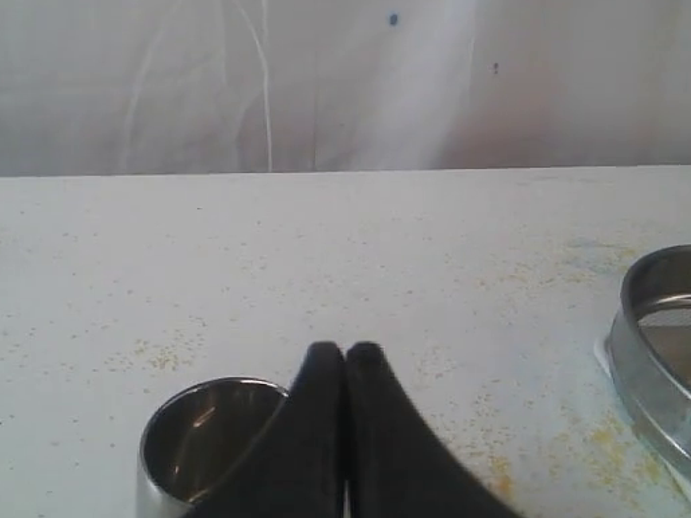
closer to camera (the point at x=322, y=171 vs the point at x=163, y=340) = The point at x=163, y=340.
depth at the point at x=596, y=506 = 13 inches.
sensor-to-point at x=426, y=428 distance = 4 inches.
